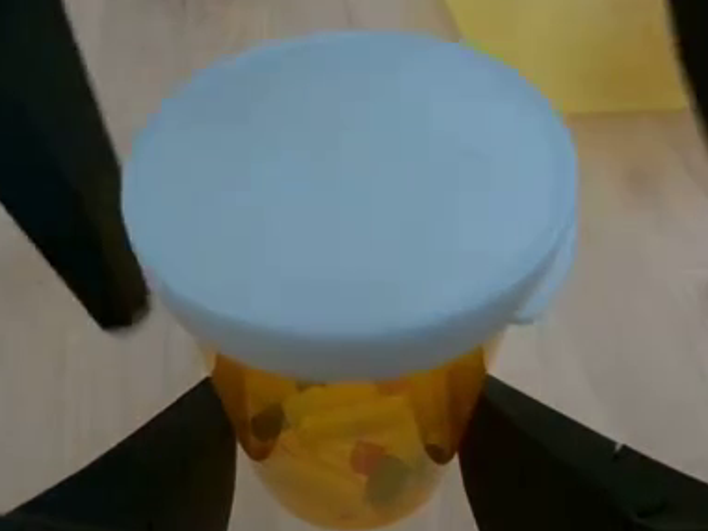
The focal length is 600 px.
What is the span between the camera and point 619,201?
290 millimetres

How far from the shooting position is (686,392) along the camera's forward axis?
232 mm

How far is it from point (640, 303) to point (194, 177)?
236mm

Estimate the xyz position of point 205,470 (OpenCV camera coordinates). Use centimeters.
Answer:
(-2.0, 2.7, 7.7)

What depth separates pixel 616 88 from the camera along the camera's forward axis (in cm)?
31.4

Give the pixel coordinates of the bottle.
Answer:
(335, 446)

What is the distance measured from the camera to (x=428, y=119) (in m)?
0.06

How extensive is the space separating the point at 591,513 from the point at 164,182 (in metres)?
0.06

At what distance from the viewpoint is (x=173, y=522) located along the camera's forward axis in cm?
6.4

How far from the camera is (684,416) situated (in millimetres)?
225

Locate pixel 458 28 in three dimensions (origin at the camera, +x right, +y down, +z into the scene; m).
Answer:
(0.058, -0.135, 0.359)

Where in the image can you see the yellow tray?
(576,38)

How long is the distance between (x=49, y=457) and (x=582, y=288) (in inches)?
8.27

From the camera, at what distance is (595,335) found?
242 mm

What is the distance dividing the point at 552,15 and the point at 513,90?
0.24 m

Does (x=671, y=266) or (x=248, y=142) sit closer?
(x=248, y=142)

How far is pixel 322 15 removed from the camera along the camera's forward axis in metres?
0.36

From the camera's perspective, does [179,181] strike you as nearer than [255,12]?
Yes
